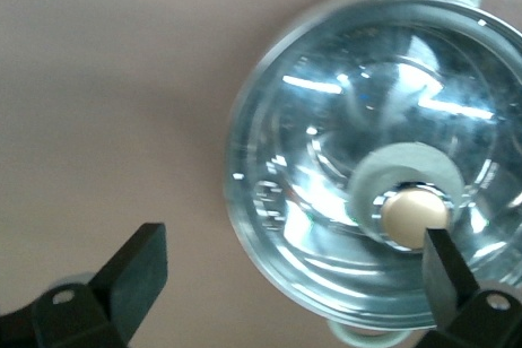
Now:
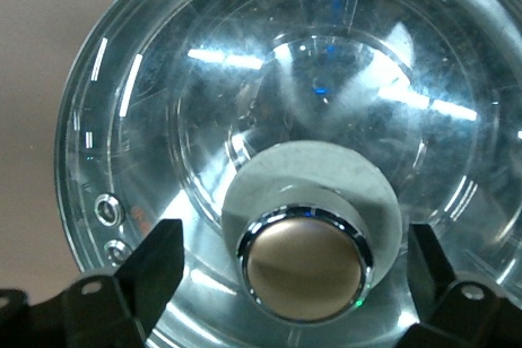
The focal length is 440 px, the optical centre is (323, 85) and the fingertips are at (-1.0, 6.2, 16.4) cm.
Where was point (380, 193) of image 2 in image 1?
[451, 173]
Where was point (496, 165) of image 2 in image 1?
[511, 150]
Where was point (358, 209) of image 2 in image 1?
[440, 183]
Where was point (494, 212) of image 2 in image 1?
[511, 185]
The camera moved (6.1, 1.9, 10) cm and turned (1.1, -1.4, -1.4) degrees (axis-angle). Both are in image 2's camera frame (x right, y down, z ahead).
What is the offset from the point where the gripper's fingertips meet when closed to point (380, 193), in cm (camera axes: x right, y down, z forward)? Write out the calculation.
Match in image 1: (451, 173)
Lens distortion: small
Corrected for the turn = (451, 173) rotated by (-1.1, 1.4, 1.4) degrees = (461, 186)
Shift in x = 461 - 380 = 81 px
Pixels from centre = 461 - 323 = 138 px
Depth = (focal length × move right - pixels from centre × move ahead) / shift = (440 × 6.1 - 138 × 10) / 81 = (2684 - 1380) / 81 = 1304 / 81 = 16.1 cm
Right of the camera = (x - centre x) × depth / focal length = (380 - 323) × 16.1 / 440 = 2.1 cm
Down from the camera = (y - centre y) × depth / focal length = (193 - 85) × 16.1 / 440 = 4.0 cm
From the fingertips = (right, down, depth) - fingertips = (2.1, 4.0, 16.1) - (-1.0, 6.2, 16.4) = (3.1, -2.2, -0.3) cm
If I closed now, would that point be between the fingertips? no
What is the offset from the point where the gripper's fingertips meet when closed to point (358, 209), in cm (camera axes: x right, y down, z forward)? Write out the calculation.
Match in image 1: (440, 183)
Lens distortion: small
Corrected for the turn = (440, 183) rotated by (-1.1, 1.4, 1.4) degrees = (450, 196)
Shift in x = 450 - 358 = 92 px
Pixels from centre = 450 - 323 = 127 px
Depth = (focal length × move right - pixels from centre × move ahead) / shift = (440 × 6.1 - 127 × 10) / 92 = (2684 - 1270) / 92 = 1414 / 92 = 15.4 cm
Right of the camera = (x - centre x) × depth / focal length = (358 - 323) × 15.4 / 440 = 1.2 cm
Down from the camera = (y - centre y) × depth / focal length = (209 - 85) × 15.4 / 440 = 4.3 cm
From the fingertips = (right, down, depth) - fingertips = (1.2, 4.3, 15.4) - (-1.0, 6.2, 16.4) = (2.2, -1.9, -1.0) cm
If I closed now, would that point be between the fingertips? no
